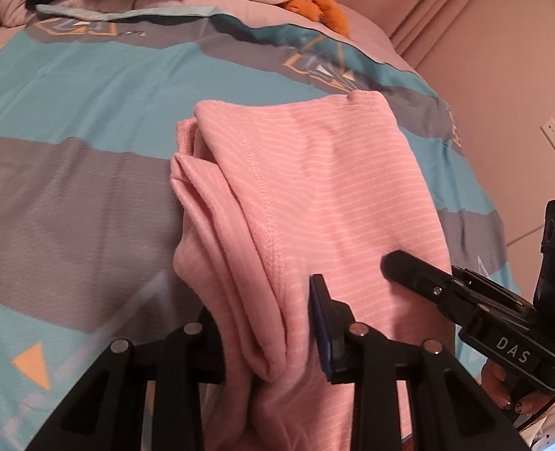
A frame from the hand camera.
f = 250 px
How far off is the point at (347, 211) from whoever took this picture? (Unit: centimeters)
15.3 centimeters
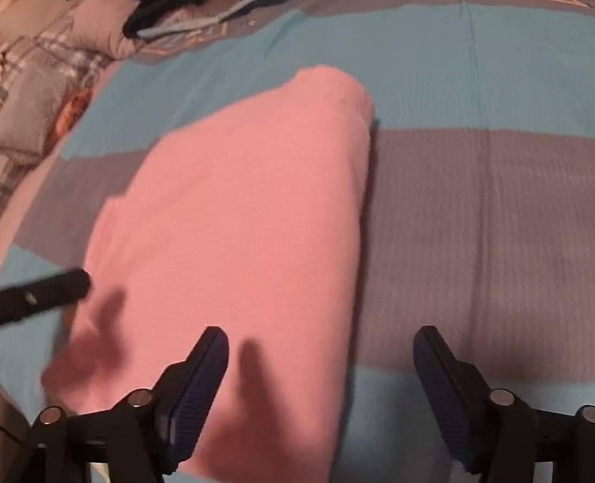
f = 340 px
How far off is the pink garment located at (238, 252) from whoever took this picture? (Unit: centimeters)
16.5 centimeters
